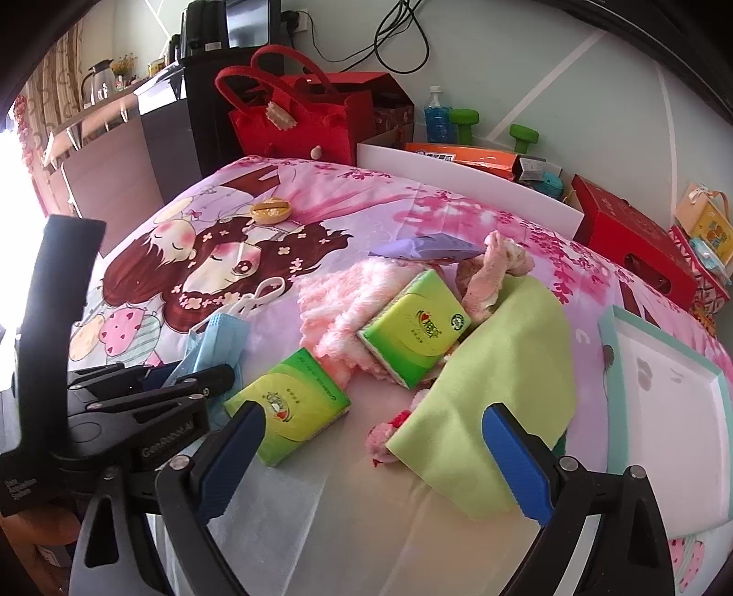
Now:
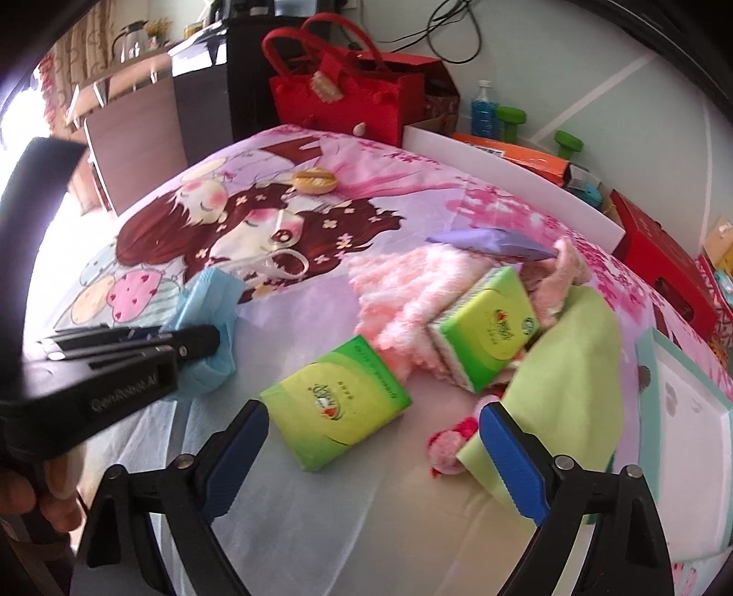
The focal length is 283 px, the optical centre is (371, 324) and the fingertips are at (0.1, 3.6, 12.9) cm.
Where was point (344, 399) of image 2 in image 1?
[292, 403]
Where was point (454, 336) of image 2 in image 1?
[377, 340]
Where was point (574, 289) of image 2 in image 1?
[514, 279]
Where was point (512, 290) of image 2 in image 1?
[436, 291]
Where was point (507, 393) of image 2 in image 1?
[434, 386]
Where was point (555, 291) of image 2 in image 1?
[485, 286]
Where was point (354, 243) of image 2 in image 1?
[305, 266]
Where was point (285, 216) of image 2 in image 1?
[245, 248]
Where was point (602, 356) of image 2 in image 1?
[537, 341]
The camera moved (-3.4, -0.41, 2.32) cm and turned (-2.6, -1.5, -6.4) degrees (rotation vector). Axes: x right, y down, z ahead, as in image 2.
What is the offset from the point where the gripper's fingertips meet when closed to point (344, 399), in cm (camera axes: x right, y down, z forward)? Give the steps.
Same point in image 1: (292, 403)
Lens distortion: too large to triangulate
Depth: about 13.0 cm
Right of the camera = (x - centre x) * depth / focal length = (344 - 371) * 13.0 / 283 = -1.2 cm
Down from the camera = (y - centre y) * depth / focal length = (399 - 324) * 13.0 / 283 = 3.4 cm
From the fingertips = (right, down, depth) - fingertips = (-1.2, 3.4, 13.0) - (0.1, 3.6, 12.9) = (-1.3, -0.2, 0.1) cm
Would the fingertips close on that exact spot? yes
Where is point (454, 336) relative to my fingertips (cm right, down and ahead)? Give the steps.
Same point in image 1: (377, 340)
Lens distortion: small
With the camera's turn undone = (377, 340) rotated by (2.6, 1.5, 6.4) degrees = (383, 328)
Shift in x = 383 - 454 = -71 px
Pixels from centre = 383 - 371 = 12 px
Depth = (focal length * move right - pixels from centre * move ahead) / shift = (283 * (-3.4) - 12 * 2.32) / (-71) = (-962.2 - 27.84) / (-71) = -990.04 / (-71) = 13.9 cm
Right of the camera = (x - centre x) * depth / focal length = (454 - 371) * 13.9 / 283 = 4.1 cm
Down from the camera = (y - centre y) * depth / focal length = (336 - 324) * 13.9 / 283 = 0.6 cm
From the fingertips = (right, down, depth) - fingertips = (4.1, 0.6, 13.9) - (0.1, 3.6, 12.9) = (4.0, -3.0, 1.0) cm
Would the fingertips close on that exact spot? no
